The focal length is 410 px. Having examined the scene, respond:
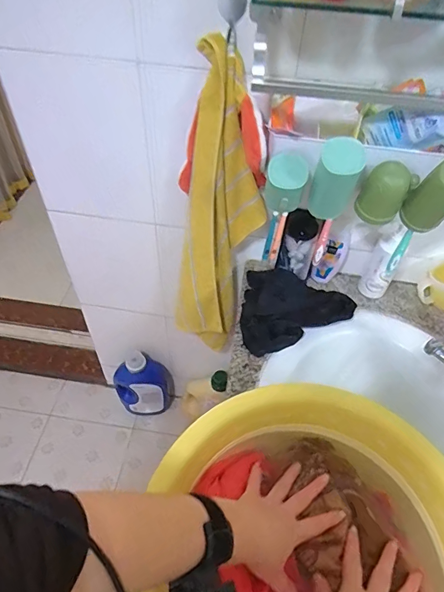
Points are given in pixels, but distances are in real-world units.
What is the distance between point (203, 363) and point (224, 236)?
0.631 m

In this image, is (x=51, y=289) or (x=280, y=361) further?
(x=51, y=289)

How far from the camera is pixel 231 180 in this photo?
2.463 ft

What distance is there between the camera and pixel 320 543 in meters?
0.489

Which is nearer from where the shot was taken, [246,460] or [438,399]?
[246,460]

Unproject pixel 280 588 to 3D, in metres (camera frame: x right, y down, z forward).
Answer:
(0.066, 0.332, 0.467)

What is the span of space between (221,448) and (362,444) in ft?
0.609

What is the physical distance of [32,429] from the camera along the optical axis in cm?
145.7

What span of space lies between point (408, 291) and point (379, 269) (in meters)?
0.117

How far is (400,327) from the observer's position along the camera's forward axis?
802 mm

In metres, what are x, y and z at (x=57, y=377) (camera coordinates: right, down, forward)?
(-0.624, 0.311, 1.564)

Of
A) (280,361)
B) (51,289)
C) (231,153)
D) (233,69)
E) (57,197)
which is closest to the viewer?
(233,69)

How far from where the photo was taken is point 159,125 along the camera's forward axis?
0.765 m

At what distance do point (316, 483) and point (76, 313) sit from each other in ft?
4.336

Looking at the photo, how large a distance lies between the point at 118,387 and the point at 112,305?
31.1 centimetres

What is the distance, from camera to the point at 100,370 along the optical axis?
5.035 feet

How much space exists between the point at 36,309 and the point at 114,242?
832 mm

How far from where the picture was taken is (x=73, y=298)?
167.0 centimetres

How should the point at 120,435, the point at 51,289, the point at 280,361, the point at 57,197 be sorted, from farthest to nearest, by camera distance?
the point at 51,289 → the point at 120,435 → the point at 57,197 → the point at 280,361

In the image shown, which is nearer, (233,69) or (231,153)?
(233,69)

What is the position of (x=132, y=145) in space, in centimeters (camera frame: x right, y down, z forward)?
(-18.4, -31.0, 84.7)

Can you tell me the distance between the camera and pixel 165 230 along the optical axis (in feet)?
3.063

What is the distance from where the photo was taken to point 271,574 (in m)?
0.445
